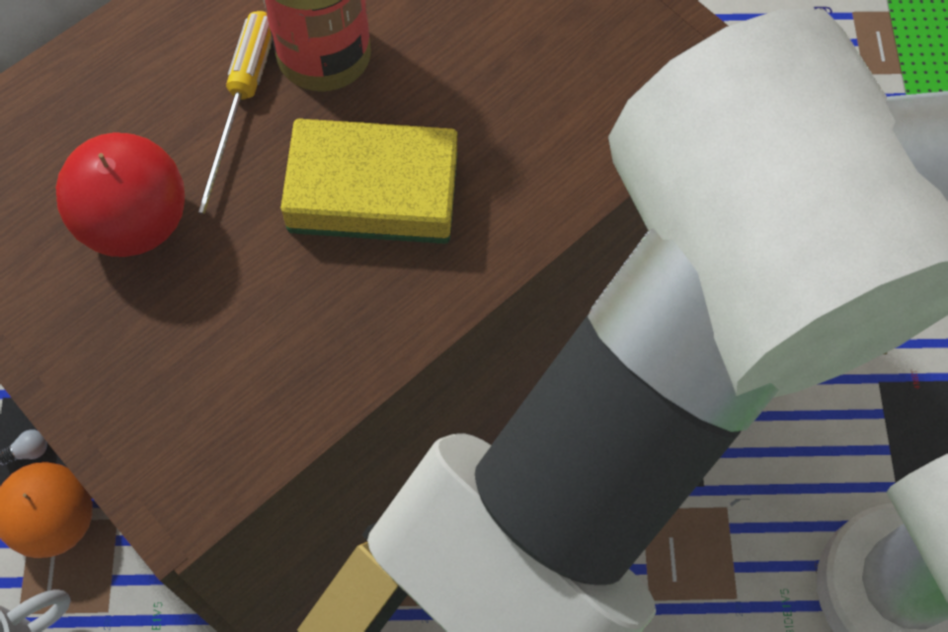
<question>What depth does the camera see the sponge near [370, 181] at? No need to be exact. Say it as you would aloud.</question>
<answer>Sixty-five centimetres</answer>
<question>I want to know how far the screwdriver near [242, 80] is from the camera. No need to be exact. Say it as you would aloud.</question>
<answer>Sixty-nine centimetres</answer>
<question>What's the depth of the bulb near [25, 447] in this frame? No need to be exact. Say it as you would aloud.</question>
<answer>Ninety-three centimetres</answer>
<question>Tell me if the surface at [774, 267] is beyond 70 centimetres from the camera. Reply YES or NO.</question>
<answer>NO</answer>
